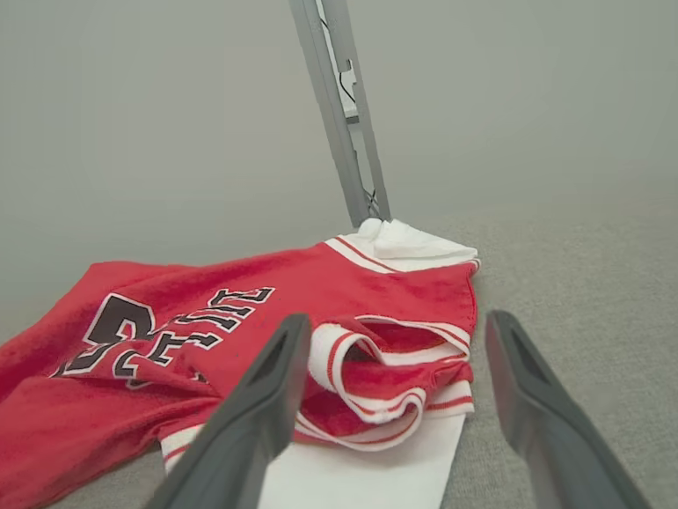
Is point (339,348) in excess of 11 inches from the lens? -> nope
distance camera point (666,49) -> 23.1 inches
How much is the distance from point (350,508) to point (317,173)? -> 23.7 inches
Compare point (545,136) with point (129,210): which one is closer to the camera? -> point (545,136)
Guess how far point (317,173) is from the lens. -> 28.4 inches
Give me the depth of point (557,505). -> 2.4 inches
